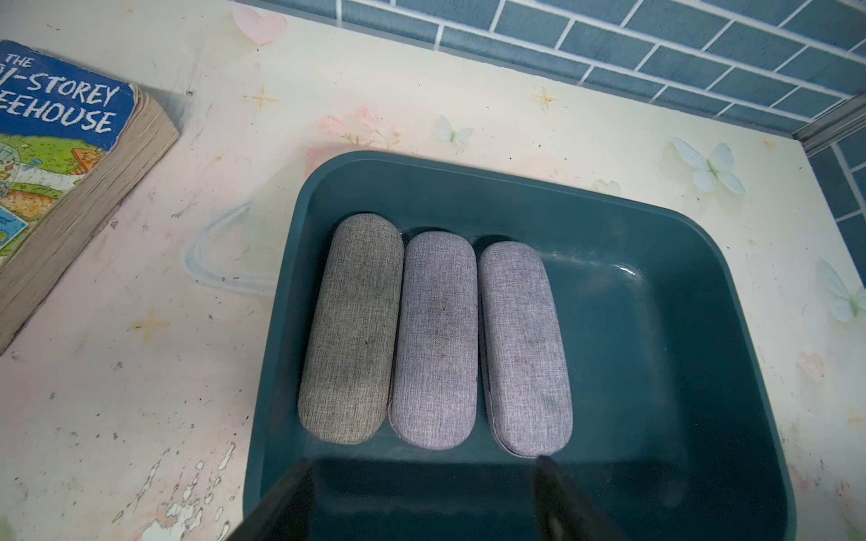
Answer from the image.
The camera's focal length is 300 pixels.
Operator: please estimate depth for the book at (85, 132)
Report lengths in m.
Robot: It's roughly 0.22 m from the lens.
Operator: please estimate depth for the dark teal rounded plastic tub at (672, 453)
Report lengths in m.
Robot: It's roughly 0.26 m from the lens.
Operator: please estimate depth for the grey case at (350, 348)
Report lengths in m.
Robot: It's roughly 0.21 m from the lens.
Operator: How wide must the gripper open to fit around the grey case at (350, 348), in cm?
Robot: Looks like 6 cm.
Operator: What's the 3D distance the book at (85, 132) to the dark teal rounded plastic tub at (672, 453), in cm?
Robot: That's roughly 52 cm.
